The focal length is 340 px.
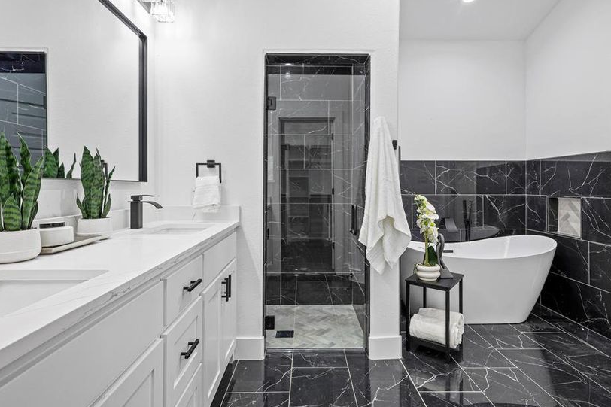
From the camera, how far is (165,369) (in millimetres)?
1070

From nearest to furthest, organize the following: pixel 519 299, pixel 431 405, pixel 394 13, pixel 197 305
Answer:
1. pixel 197 305
2. pixel 431 405
3. pixel 394 13
4. pixel 519 299

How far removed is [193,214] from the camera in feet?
7.55

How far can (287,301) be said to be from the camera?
10.9 ft

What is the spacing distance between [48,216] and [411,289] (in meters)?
2.44

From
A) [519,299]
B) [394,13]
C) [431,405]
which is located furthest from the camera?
[519,299]

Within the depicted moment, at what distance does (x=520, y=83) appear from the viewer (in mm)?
3573

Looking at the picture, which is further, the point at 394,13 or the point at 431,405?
the point at 394,13

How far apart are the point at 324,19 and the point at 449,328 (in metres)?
2.21

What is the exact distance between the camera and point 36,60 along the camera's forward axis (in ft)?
4.37

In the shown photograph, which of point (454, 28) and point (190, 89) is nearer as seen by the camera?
point (190, 89)

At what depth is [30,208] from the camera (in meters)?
1.14

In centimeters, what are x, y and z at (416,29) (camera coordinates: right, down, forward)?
(112, -176, 343)

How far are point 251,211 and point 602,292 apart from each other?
2717 millimetres

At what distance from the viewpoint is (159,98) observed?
230cm

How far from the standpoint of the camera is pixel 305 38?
7.45 feet

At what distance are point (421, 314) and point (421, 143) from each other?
189 cm

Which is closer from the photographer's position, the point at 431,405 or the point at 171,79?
the point at 431,405

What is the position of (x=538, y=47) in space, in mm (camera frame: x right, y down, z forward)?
(2311, -1553, 3354)

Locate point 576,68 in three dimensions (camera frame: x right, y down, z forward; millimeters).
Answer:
(2295, -1139, 2859)

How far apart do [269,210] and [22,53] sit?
2281 mm

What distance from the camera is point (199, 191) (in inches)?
86.6

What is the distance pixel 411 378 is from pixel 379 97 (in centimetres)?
177
